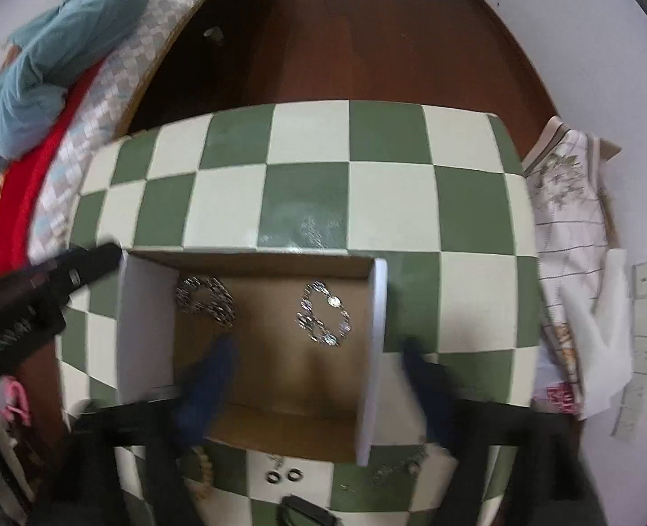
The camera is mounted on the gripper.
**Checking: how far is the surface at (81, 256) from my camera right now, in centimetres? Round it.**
approx. 8 cm

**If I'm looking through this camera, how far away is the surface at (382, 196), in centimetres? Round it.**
approx. 22 cm

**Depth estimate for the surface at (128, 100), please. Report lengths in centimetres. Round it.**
approx. 37 cm

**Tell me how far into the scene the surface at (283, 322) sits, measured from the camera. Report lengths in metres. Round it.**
approx. 0.21 m

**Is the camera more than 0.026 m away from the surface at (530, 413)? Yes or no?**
yes

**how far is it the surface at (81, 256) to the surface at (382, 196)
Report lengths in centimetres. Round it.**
approx. 21 cm

